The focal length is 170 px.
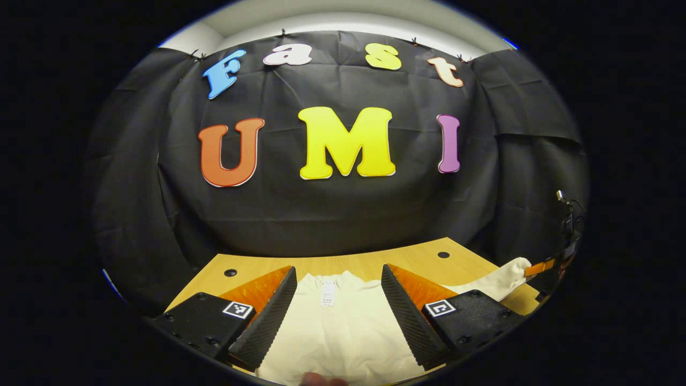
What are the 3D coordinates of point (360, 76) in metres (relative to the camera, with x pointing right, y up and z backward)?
(0.079, 0.579, -0.559)

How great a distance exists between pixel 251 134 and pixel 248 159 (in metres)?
0.11

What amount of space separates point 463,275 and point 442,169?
49.1cm

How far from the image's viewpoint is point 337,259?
1.950 ft

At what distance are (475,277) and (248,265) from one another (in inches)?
31.79

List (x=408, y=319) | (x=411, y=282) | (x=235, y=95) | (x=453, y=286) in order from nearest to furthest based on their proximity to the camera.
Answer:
(x=408, y=319)
(x=411, y=282)
(x=453, y=286)
(x=235, y=95)

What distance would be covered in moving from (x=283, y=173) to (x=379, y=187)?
361 mm

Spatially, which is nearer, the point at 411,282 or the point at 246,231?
the point at 411,282

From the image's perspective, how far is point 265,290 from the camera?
0.09 meters

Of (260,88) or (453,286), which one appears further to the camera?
(260,88)

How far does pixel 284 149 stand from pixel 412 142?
0.50m

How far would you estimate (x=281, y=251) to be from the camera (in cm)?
63.3

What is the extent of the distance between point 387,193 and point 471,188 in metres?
0.48

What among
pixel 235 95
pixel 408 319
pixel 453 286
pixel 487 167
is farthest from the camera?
pixel 487 167

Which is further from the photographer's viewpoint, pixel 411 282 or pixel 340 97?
pixel 340 97

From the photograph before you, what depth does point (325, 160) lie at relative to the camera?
0.60 meters

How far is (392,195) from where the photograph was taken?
0.65m

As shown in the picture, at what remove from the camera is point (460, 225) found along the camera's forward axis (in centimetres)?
72.1

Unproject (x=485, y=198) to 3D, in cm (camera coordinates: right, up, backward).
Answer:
(77.9, -1.3, -69.0)

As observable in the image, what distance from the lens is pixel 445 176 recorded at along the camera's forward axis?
0.66m

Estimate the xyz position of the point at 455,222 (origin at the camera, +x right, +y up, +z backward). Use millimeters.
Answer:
(563, -148, -713)

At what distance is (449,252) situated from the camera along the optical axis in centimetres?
58.0

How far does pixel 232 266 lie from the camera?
0.49 metres
